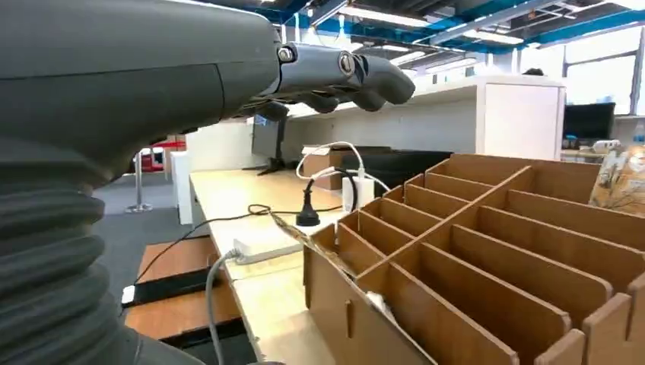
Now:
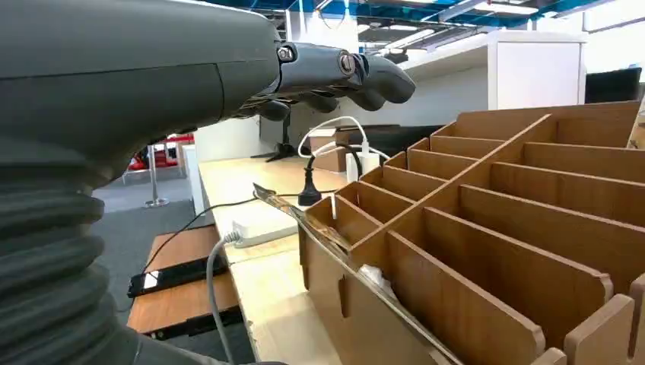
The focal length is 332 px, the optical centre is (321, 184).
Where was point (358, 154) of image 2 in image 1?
[354, 179]
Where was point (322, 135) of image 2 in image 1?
[316, 154]
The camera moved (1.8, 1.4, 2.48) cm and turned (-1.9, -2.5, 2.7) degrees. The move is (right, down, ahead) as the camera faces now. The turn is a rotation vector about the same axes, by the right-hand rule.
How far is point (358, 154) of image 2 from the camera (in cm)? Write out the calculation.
Same point in image 1: (354, 179)
Lens distortion: small
With the camera's turn undone = (354, 179) rotated by (1.9, 2.5, -2.7) degrees = (368, 166)
Parallax in y = 166 - 154 = 12 px
Pixels from centre = 166 - 184 = -18 px
Depth = (focal length * move down - pixels from centre * move ahead) / parallax = (332 * 1.4 - (-18) * 2.48) / 12 = (464.8 - (-44.64)) / 12 = 509.44 / 12 = 42.5 cm
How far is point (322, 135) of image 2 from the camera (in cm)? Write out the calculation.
Same point in image 1: (316, 154)
Lens distortion: small
With the camera's turn undone = (316, 154) rotated by (1.9, 2.5, -2.7) degrees = (329, 143)
Parallax in y = 143 - 135 = 8 px, too small to triangulate
Estimated depth ~ 85.8 cm
